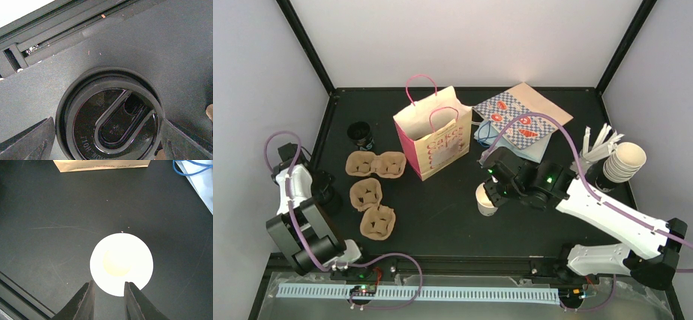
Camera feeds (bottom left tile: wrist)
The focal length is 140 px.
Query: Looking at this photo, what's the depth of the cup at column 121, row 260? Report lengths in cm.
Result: About 30.5 cm from the camera.
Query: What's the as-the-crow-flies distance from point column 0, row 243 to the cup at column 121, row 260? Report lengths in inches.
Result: It's about 10.9 in.
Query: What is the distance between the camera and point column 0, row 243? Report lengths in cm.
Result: Looks like 31.8 cm.
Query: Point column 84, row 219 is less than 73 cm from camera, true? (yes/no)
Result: yes
